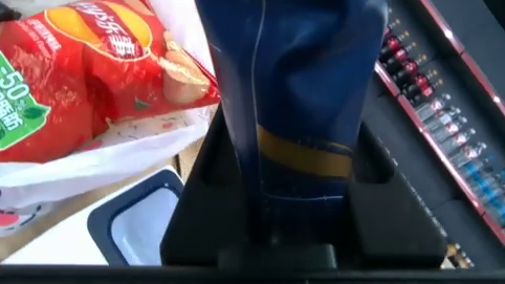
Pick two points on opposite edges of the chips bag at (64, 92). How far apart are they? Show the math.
Actual size ≈ 9.8 cm
Endpoints: (39, 13), (82, 144)
Size in the image = √((82 − 39)² + (144 − 13)²) = 138 px
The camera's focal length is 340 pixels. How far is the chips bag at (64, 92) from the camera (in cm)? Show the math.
Distance from the camera = focal length × actual size / size in the image = 340 × 9.8 / 138 = 24.1 cm
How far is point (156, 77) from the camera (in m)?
0.27
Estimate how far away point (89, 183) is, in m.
0.22
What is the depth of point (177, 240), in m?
0.07
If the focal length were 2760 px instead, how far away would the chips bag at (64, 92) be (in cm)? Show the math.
Distance from the camera = focal length × actual size / size in the image = 2760 × 9.8 / 138 = 196.0 cm
